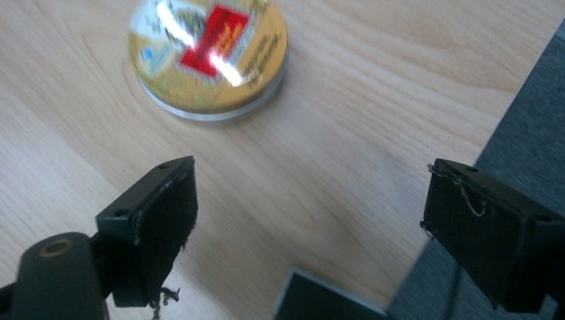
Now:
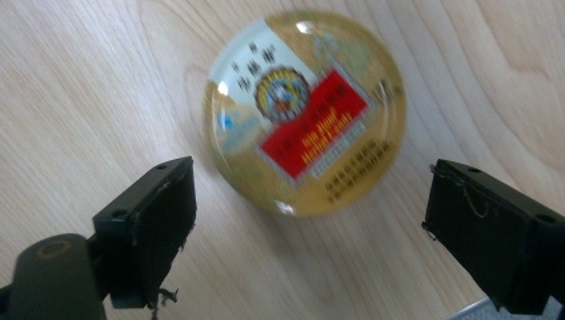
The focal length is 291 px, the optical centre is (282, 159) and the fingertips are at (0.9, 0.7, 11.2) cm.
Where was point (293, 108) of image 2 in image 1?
[196, 31]
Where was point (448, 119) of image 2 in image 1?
[334, 40]
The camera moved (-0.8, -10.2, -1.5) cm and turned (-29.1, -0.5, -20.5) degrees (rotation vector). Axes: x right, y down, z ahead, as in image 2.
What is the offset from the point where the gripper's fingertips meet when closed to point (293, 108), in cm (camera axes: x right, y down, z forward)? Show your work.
Same point in image 1: (196, 31)
Lens distortion: small
With the camera's turn undone = (196, 31) rotated by (29.1, 0.5, 20.5) degrees = (266, -264)
Shift in y = -264 − 108 = -372 px
Pixels from centre = -264 − 159 = -423 px
Depth = (focal length × move down − pixels from centre × move ahead) / shift = (291 × (-10.2) − (-423) × (-1.5)) / (-372) = (-2968.2 − 634.5) / (-372) = -3602.7 / (-372) = 9.7 cm
Right of the camera = (x − centre x) × depth / focal length = (293 − 282) × 9.7 / 291 = 0.4 cm
Down from the camera = (y − centre y) × depth / focal length = (108 − 159) × 9.7 / 291 = -1.7 cm
Offset = (right, down, depth) − fingertips = (0.4, -1.7, 9.7) − (0.9, 0.7, 11.2) = (-0.5, -2.4, -1.5) cm
Between the fingers? no
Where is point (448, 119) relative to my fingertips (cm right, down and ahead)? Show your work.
Same point in image 1: (334, 40)
Lens distortion: small
With the camera's turn undone = (334, 40) rotated by (29.1, 0.5, 20.5) degrees = (450, -154)
Shift in y = -154 − 119 = -273 px
Pixels from centre = -154 − 159 = -313 px
Depth = (focal length × move down − pixels from centre × move ahead) / shift = (291 × (-10.2) − (-313) × (-1.5)) / (-273) = (-2968.2 − 469.5) / (-273) = -3437.7 / (-273) = 12.6 cm
Right of the camera = (x − centre x) × depth / focal length = (448 − 282) × 12.6 / 291 = 7.2 cm
Down from the camera = (y − centre y) × depth / focal length = (119 − 159) × 12.6 / 291 = -1.7 cm
Offset = (right, down, depth) − fingertips = (7.2, -1.7, 12.6) − (0.9, 0.7, 11.2) = (6.3, -2.4, 1.4) cm
Between the fingers? no
